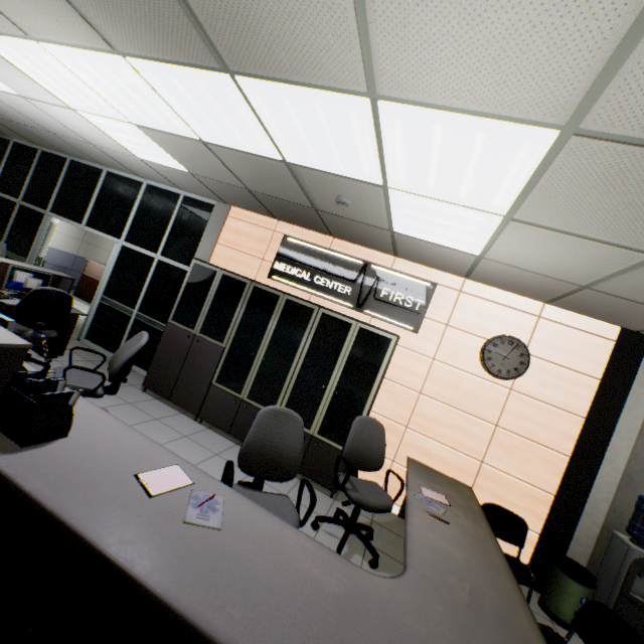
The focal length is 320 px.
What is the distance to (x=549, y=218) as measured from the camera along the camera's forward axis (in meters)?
2.29

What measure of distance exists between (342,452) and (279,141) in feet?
10.2

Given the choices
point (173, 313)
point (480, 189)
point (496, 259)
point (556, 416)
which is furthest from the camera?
point (173, 313)

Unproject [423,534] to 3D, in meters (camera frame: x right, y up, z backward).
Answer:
(0.78, -1.63, -2.47)

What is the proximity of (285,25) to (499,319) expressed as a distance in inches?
155

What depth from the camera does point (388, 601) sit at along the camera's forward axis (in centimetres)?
168

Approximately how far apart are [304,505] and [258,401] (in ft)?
4.66

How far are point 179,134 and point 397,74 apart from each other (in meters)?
2.69

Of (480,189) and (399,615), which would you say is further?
(480,189)

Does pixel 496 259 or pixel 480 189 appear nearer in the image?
pixel 480 189

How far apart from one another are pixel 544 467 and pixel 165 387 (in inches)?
205

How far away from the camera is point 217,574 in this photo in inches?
56.9

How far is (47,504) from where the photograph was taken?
1452 mm

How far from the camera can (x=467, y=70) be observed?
1447 millimetres

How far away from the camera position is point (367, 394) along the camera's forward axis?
13.3ft

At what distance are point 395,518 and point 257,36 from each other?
4943mm

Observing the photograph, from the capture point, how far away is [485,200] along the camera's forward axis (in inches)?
94.0

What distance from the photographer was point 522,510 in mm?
3953

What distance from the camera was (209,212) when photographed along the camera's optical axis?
5668 millimetres

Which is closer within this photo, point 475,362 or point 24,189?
point 475,362

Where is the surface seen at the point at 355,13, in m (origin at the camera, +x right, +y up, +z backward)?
(0.15, 1.34, -1.40)

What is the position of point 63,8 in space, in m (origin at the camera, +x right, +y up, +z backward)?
(-1.70, 2.06, -2.12)

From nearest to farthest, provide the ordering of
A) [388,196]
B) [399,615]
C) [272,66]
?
[399,615], [272,66], [388,196]
